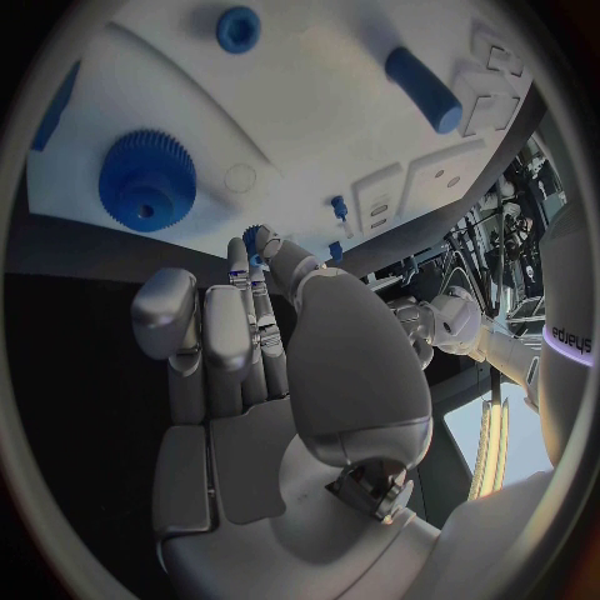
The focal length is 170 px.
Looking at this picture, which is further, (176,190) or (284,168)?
(284,168)

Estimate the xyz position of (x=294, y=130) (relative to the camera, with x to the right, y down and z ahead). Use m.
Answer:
(-0.001, -0.074, 0.074)

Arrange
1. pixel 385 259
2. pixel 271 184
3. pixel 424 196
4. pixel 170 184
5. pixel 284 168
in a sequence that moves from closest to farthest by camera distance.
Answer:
1. pixel 170 184
2. pixel 284 168
3. pixel 271 184
4. pixel 424 196
5. pixel 385 259

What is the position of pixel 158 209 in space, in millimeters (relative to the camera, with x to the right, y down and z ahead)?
(-77, -41, 70)

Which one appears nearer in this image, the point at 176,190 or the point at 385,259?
the point at 176,190

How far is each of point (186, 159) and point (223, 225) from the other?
0.07 meters

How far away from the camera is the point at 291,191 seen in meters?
0.13

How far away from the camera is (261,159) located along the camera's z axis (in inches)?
3.74

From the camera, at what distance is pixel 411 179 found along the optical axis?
0.449 ft

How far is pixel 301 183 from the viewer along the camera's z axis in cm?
12.7

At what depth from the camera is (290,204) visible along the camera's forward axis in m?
0.15

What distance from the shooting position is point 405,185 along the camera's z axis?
154 mm

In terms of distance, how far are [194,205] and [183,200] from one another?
0.03 meters

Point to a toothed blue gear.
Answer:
[148,179]

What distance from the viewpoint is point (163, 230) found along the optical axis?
112mm

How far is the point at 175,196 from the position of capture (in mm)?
74

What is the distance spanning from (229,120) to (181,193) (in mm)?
42
